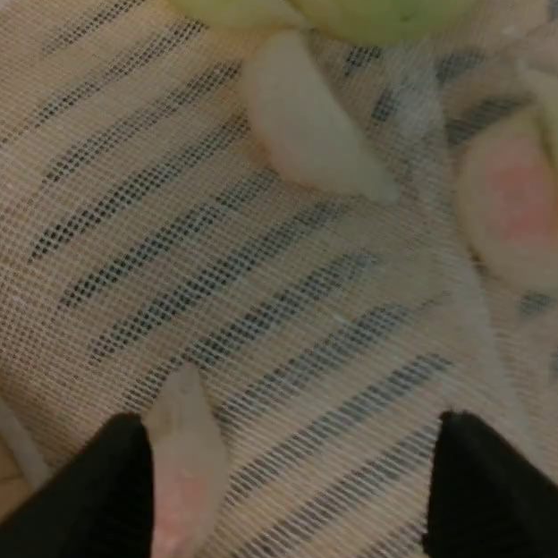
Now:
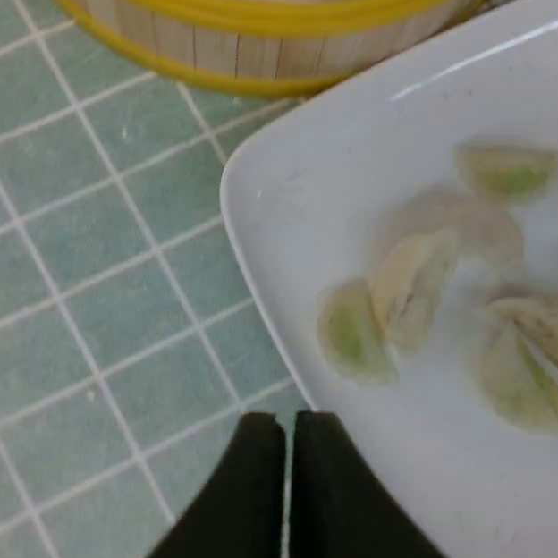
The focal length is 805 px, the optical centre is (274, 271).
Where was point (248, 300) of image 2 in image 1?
out of view
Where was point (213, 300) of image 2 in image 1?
out of view
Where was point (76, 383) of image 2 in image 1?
out of view
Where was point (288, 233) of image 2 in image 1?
out of view
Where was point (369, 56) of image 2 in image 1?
out of view
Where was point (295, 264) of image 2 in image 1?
out of view
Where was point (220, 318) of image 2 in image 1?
out of view
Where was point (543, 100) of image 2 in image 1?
out of view
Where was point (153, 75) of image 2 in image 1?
out of view
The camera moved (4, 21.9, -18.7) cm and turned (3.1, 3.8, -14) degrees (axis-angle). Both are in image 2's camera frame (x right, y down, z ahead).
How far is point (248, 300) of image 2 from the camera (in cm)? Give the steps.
In image 1: out of view, so can't triangulate
Depth ≈ 35.8 cm
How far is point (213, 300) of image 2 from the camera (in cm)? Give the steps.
In image 1: out of view, so can't triangulate
Depth ≈ 35.6 cm
